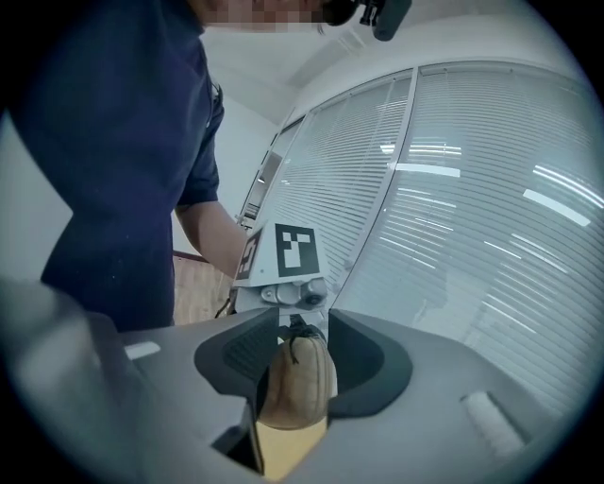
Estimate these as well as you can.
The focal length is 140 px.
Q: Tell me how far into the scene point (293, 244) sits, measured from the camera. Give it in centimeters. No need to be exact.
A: ~14 centimeters
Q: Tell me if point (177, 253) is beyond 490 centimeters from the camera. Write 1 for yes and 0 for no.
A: 0
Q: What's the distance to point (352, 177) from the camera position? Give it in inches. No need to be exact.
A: ~25 inches
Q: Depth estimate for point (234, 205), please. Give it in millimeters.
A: ~2193 millimeters
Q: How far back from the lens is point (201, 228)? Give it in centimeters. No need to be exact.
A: ~27 centimeters
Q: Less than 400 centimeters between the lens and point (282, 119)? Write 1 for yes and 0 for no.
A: 1
